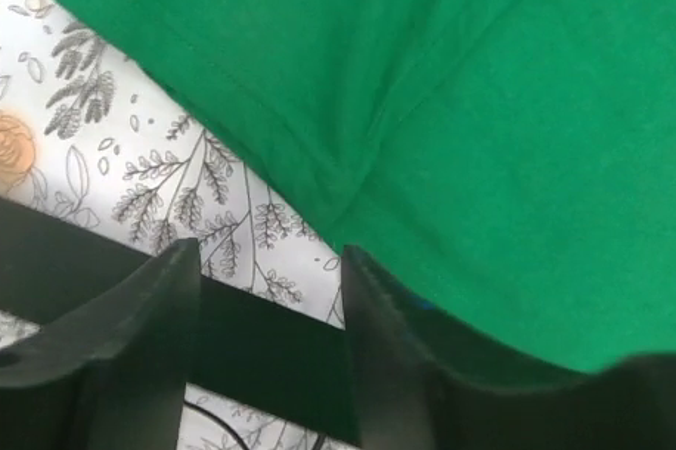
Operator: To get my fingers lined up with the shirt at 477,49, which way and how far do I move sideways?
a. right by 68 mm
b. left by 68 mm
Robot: a. right by 68 mm
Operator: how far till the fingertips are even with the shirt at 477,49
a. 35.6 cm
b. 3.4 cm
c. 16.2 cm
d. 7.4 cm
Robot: d. 7.4 cm
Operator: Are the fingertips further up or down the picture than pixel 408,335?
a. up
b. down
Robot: a. up
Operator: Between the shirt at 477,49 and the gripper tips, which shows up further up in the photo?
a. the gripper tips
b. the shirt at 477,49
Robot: b. the shirt at 477,49
